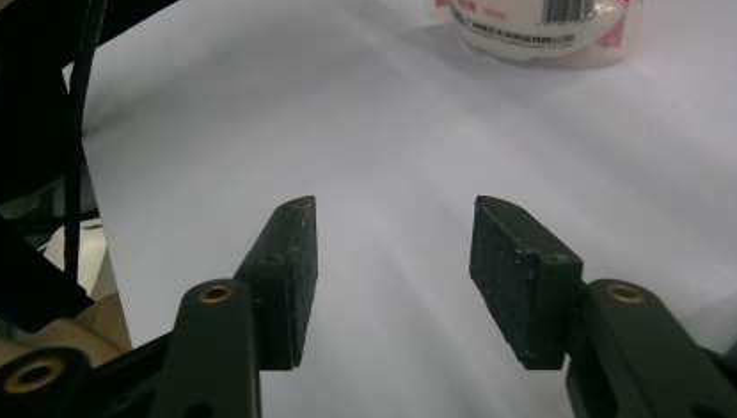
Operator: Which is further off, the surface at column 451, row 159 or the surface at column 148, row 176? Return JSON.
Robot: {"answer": "surface at column 148, row 176"}
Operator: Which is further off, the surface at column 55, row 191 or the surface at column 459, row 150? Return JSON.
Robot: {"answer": "surface at column 55, row 191"}
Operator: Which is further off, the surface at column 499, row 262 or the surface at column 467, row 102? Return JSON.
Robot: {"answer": "surface at column 467, row 102"}
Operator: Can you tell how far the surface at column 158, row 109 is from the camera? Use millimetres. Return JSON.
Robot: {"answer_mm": 287}
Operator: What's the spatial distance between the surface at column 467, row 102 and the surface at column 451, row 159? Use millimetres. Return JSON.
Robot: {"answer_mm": 40}
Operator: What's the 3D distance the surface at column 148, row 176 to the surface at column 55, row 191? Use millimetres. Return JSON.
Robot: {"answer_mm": 1365}
